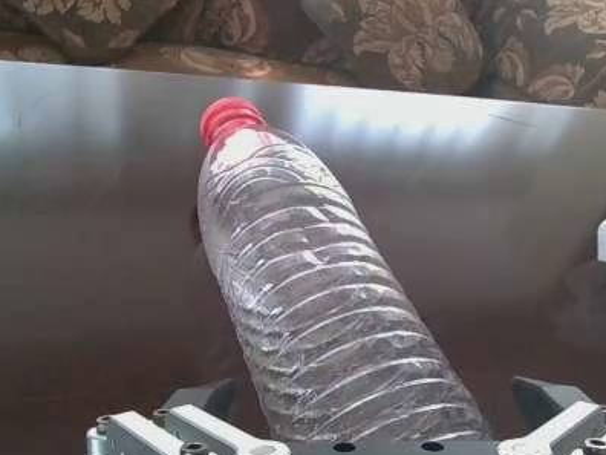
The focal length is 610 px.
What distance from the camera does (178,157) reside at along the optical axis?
342 mm

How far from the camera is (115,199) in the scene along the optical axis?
0.303m

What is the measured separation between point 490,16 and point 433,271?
131.2cm

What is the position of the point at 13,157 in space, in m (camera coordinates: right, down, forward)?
(-0.144, -0.035, 0.311)

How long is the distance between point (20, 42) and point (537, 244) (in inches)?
43.49

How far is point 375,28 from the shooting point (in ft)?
4.169

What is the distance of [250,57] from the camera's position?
1333 mm

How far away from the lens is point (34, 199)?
29.0cm

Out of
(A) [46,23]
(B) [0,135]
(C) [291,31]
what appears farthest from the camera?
(C) [291,31]

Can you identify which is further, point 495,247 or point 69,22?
point 69,22

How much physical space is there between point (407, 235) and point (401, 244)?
0.034 feet

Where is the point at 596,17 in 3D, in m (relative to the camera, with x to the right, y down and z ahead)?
(0.619, -0.442, 1.242)

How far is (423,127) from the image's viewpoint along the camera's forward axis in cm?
43.5

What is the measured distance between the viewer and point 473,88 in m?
1.443

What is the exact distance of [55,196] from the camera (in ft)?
0.968

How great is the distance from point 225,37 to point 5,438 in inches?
48.92

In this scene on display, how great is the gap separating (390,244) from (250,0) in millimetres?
1112

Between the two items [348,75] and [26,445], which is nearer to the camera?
[26,445]

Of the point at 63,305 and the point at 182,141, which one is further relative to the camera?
the point at 182,141

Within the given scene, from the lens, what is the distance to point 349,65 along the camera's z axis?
1.311 m

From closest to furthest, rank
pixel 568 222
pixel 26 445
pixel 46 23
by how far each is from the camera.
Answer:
pixel 26 445 → pixel 568 222 → pixel 46 23

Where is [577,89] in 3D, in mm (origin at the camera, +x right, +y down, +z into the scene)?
(565, -283, 1209)

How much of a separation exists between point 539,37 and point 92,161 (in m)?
1.245
